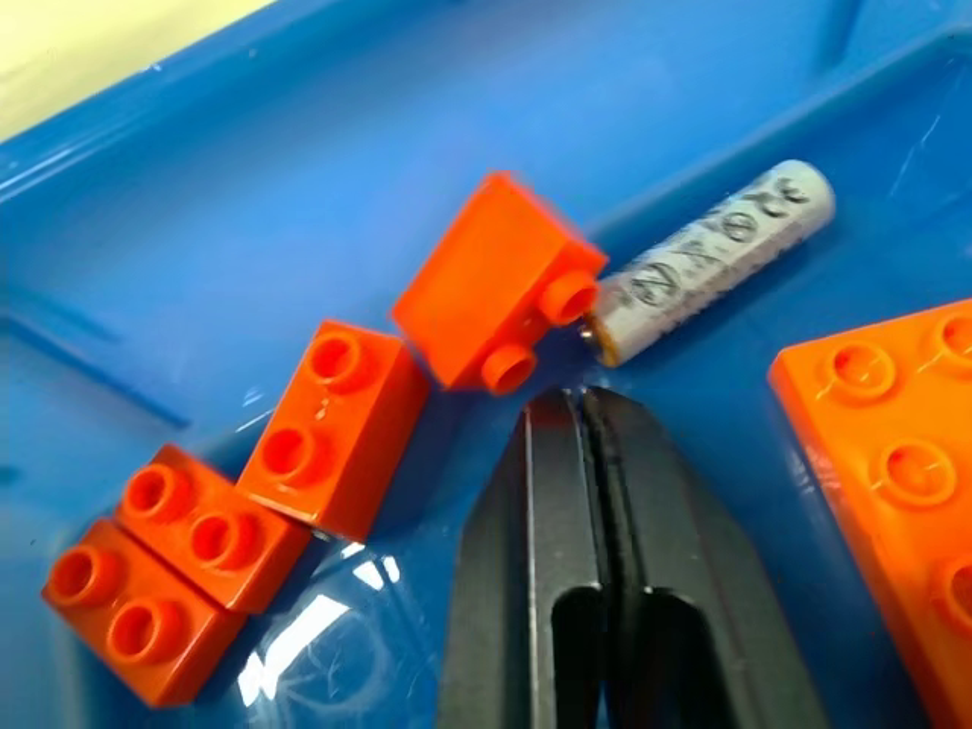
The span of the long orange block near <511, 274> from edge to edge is 3 cm.
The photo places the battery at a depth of 11 cm.
